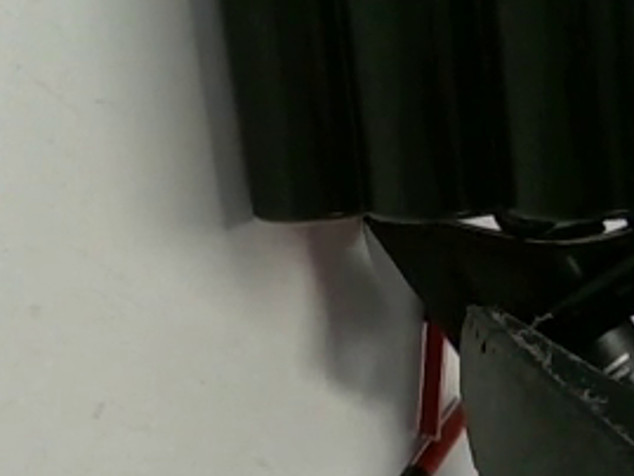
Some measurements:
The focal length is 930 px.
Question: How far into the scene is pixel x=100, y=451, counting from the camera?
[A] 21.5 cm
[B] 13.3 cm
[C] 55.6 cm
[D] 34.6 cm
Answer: [D] 34.6 cm

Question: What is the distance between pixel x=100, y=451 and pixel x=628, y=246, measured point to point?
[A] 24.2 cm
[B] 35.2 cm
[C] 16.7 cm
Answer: [A] 24.2 cm

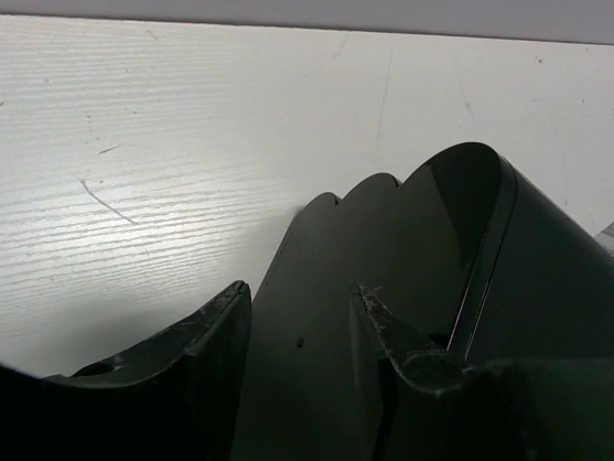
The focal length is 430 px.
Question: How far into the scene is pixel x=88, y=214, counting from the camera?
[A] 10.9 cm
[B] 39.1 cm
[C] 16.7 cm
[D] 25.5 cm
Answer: [D] 25.5 cm

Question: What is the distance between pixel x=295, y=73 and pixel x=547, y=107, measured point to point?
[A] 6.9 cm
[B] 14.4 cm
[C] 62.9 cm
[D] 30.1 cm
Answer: [D] 30.1 cm

